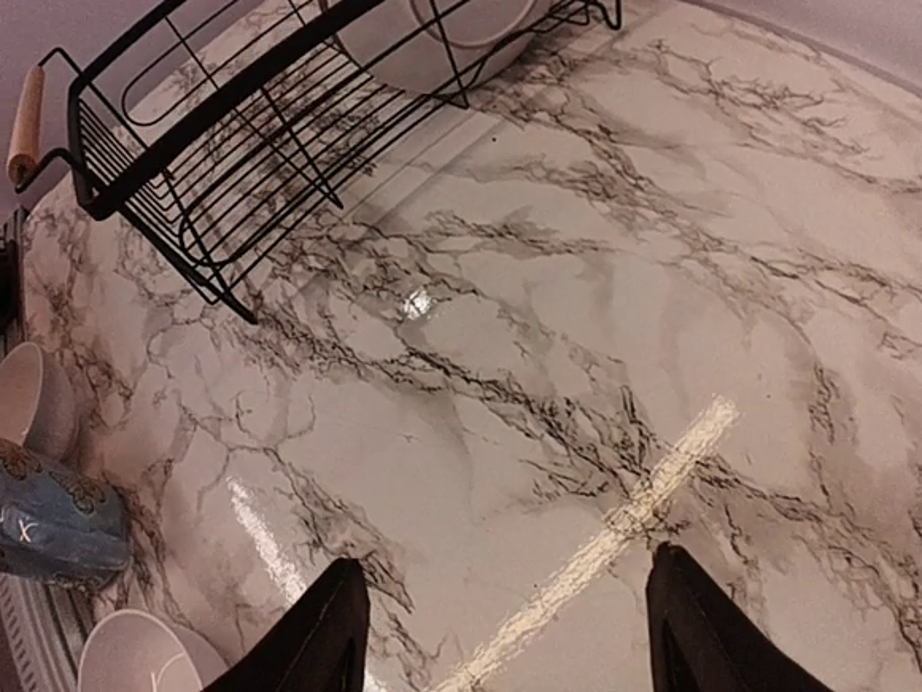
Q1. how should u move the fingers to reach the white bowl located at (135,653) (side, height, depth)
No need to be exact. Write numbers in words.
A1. Left: two hundred eleven millimetres / down: one hundred ninety-two millimetres / forward: fifty-one millimetres

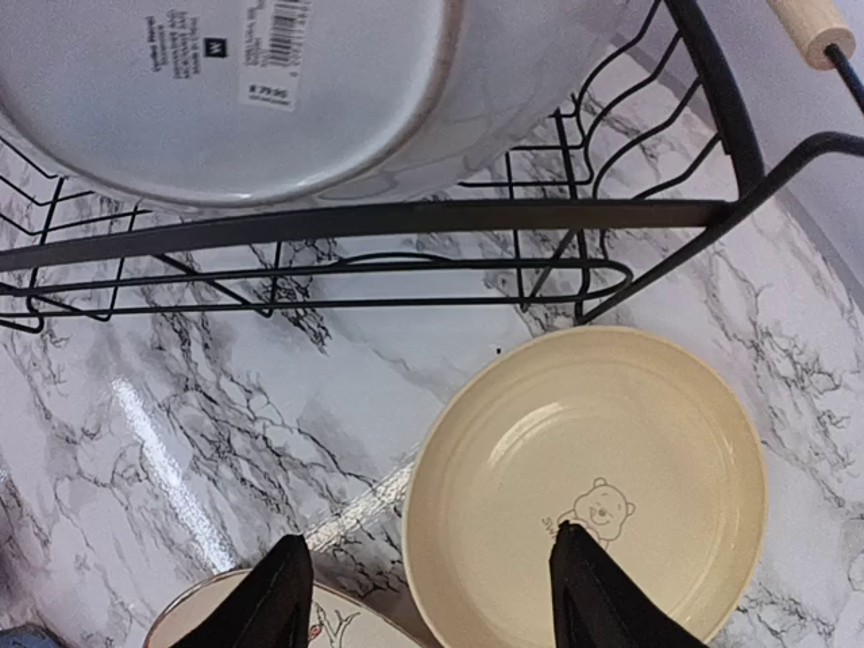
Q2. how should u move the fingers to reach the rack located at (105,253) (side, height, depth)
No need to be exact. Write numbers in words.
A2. Left: one hundred millimetres / up: fifty-three millimetres / forward: fifty-seven millimetres

